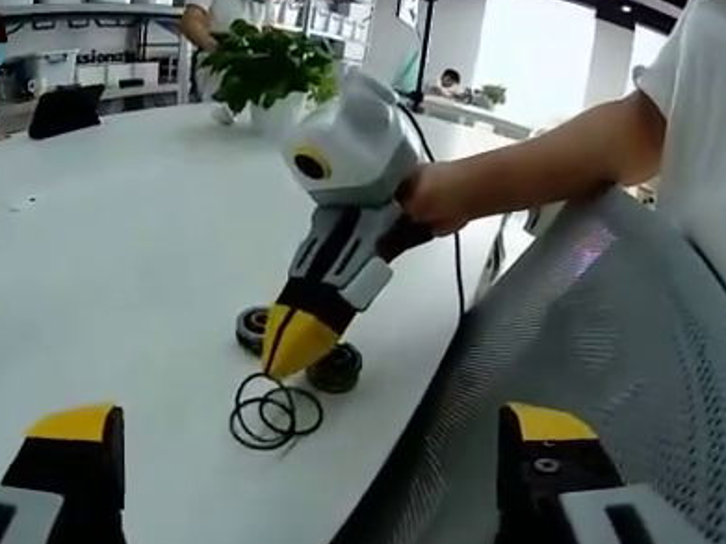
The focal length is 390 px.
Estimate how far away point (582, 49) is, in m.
4.30
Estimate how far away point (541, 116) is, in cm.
483.1
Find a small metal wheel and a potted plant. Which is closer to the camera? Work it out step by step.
Small metal wheel: at (335, 375), depth ≈ 27.1 cm
Potted plant: at (272, 69), depth ≈ 88.8 cm
Comparison: 27.1 < 88.8
Answer: small metal wheel
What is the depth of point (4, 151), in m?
0.69
